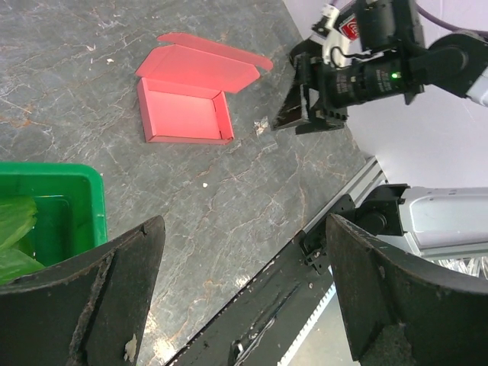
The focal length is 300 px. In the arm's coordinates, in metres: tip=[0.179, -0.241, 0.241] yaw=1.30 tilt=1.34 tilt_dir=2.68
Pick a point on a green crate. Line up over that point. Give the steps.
Green crate: pixel (66, 191)
Going straight down, the gripper lands at: (114, 270)
Gap right in the image: about -0.062 m
Gap up in the image: about 0.068 m
Image right, in the arm's axes = (cos(yaw), sin(yaw)) = (cos(1.30), sin(1.30)) = (0.267, 0.964)
Image up, in the arm's axes = (-sin(yaw), cos(yaw)) = (-0.964, 0.267)
Move = gap right * image right + gap up * image up = -0.062 * (0.267, 0.964) + 0.068 * (-0.964, 0.267) = (-0.082, -0.042) m
Goal = tip + move = (0.179, -0.241) + (-0.082, -0.042) = (0.097, -0.283) m
Length of the move = sqrt((-0.082)^2 + (-0.042)^2) = 0.092 m
Lined up before the move (within 0.02 m)? 0.092 >= 0.02, so no
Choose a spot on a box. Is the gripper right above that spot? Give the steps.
Box: pixel (187, 74)
Going straight down, the gripper lands at: (114, 270)
Gap right in the image: about 0.034 m
Gap up in the image: about 0.241 m
Image right, in the arm's axes = (cos(yaw), sin(yaw)) = (cos(1.30), sin(1.30)) = (0.267, 0.964)
Image up, in the arm's axes = (-sin(yaw), cos(yaw)) = (-0.964, 0.267)
Move = gap right * image right + gap up * image up = 0.034 * (0.267, 0.964) + 0.241 * (-0.964, 0.267) = (-0.223, 0.097) m
Goal = tip + move = (0.179, -0.241) + (-0.223, 0.097) = (-0.044, -0.144) m
Length of the move = sqrt((-0.223)^2 + 0.097^2) = 0.243 m
Lined up (within 0.02 m)? 0.243 >= 0.02, so no
